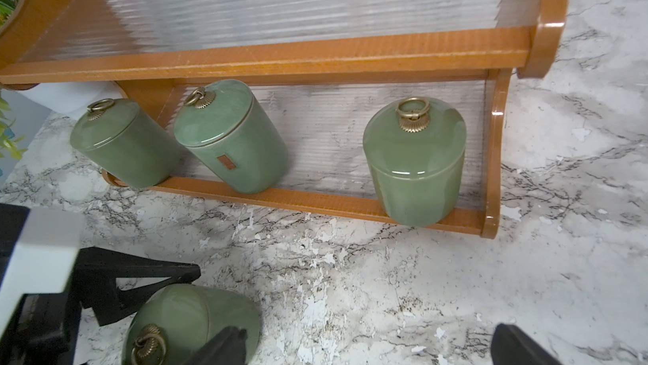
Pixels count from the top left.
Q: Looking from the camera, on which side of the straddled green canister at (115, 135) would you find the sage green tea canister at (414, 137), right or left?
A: right
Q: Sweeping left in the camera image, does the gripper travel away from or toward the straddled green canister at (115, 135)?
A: toward
